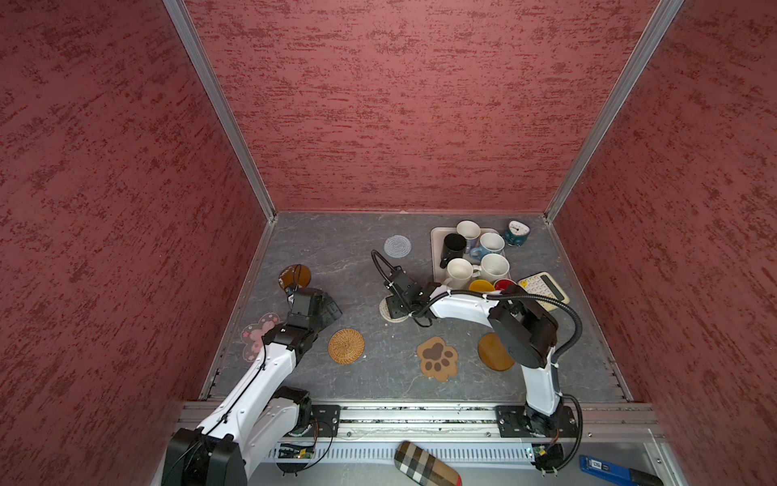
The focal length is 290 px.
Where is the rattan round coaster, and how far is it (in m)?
(345, 346), 0.886 m
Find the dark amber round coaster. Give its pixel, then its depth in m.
(289, 275), 1.057 m
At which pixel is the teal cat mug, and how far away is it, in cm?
(517, 232), 112.0 cm
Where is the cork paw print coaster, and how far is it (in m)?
(438, 359), 0.859 m
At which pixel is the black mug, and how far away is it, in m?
(455, 245), 1.050 m
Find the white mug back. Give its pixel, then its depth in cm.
(468, 228), 109.6 cm
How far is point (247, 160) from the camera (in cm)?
105.3
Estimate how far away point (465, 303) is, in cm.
59.2
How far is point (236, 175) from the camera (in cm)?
102.8
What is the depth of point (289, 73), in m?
0.840
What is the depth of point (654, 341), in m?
0.767
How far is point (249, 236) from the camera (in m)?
1.120
